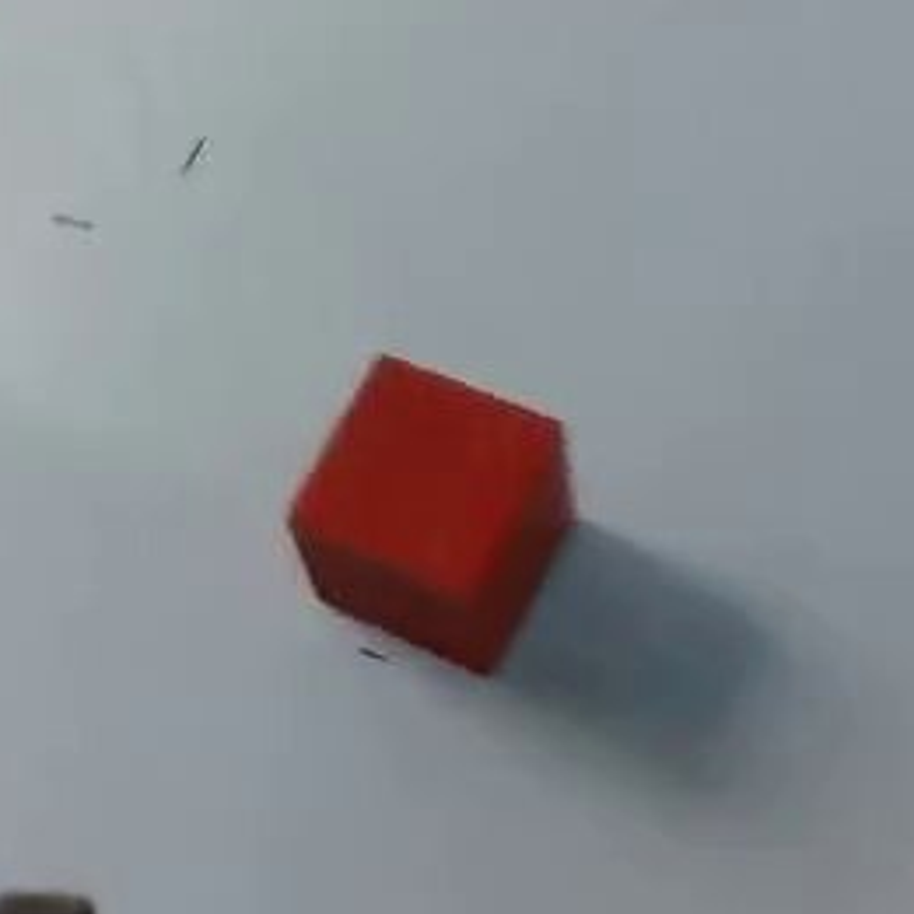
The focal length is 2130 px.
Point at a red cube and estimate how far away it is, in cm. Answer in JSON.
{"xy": [432, 520], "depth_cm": 47.1}
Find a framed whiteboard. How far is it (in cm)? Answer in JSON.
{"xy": [789, 110], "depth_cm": 56.0}
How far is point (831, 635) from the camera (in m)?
0.493
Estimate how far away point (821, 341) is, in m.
0.527
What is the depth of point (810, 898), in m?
0.467
